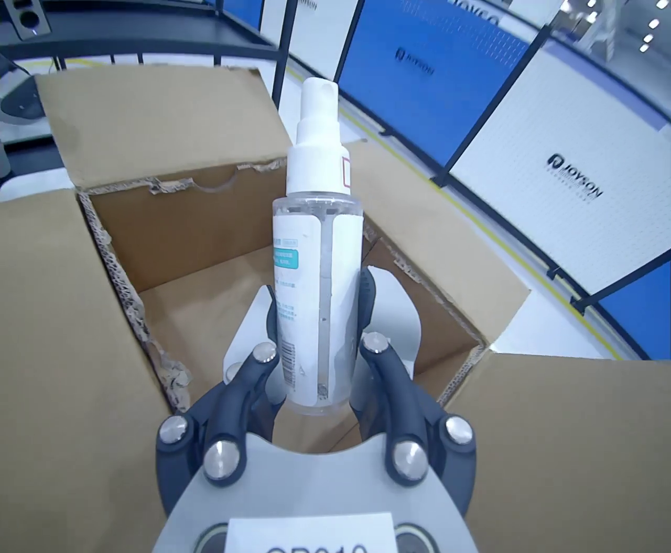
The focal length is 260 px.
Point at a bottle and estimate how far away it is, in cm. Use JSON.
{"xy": [317, 223], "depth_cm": 9.3}
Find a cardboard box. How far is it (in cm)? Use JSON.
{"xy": [173, 158], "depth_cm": 24.4}
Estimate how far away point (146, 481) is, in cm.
11.3
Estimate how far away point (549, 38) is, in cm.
137.1
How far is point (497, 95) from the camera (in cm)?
168.6
